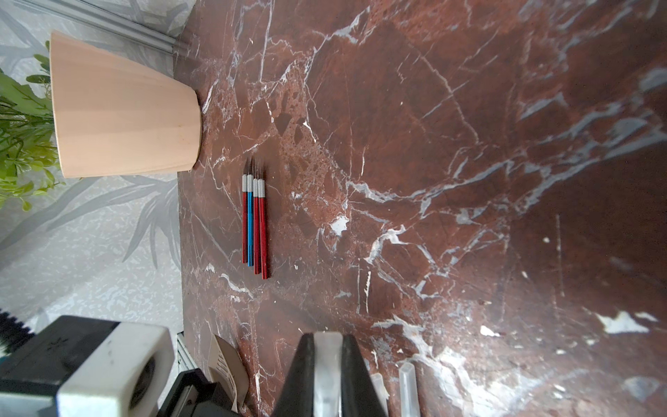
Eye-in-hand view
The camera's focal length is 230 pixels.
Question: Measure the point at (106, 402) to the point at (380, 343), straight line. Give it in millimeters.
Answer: 158 millimeters

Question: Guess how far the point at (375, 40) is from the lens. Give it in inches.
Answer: 6.8 inches

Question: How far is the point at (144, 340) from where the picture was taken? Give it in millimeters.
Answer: 99 millimeters

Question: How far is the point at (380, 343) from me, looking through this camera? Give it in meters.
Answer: 0.180 meters

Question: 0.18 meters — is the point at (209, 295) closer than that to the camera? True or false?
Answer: False

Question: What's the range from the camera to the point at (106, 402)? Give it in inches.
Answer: 3.1 inches

